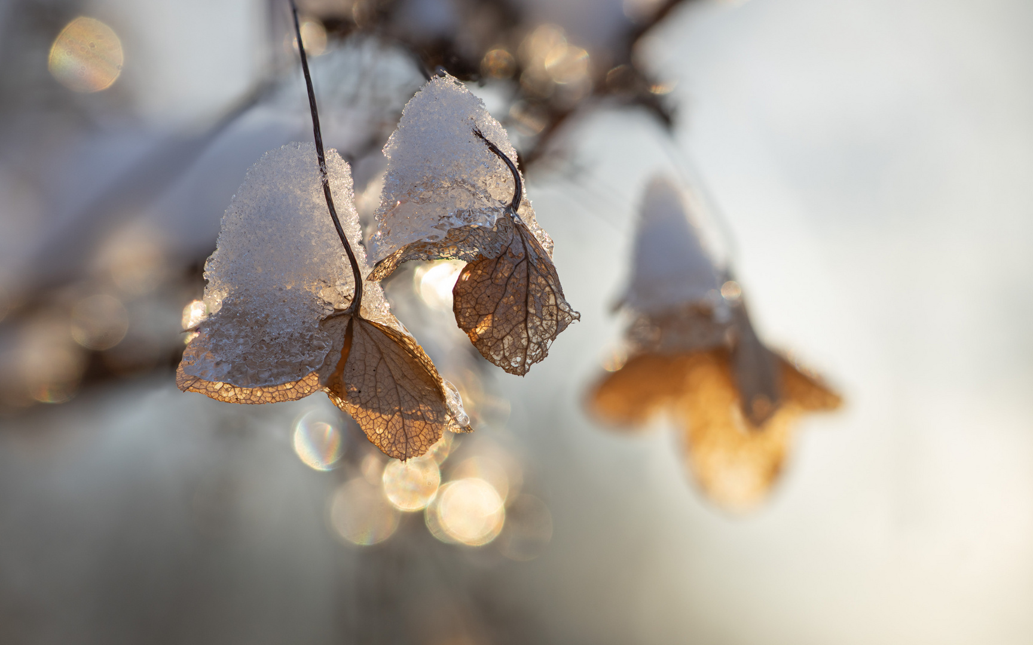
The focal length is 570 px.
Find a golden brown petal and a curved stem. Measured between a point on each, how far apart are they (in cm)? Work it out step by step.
Golden brown petal: at (273, 390), depth ≈ 5.5 cm
Curved stem: at (512, 169), depth ≈ 6.0 cm
Offset across the image ≈ 3.2 cm
Depth offset = 6.0 - 5.5 = 0.5 cm
Straight-line distance = √(offset across the image² + depth offset²) = √(3.2² + 0.5²) = 3.2 cm
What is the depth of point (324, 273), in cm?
5.9
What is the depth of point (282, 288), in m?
0.058
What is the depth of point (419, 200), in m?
0.058
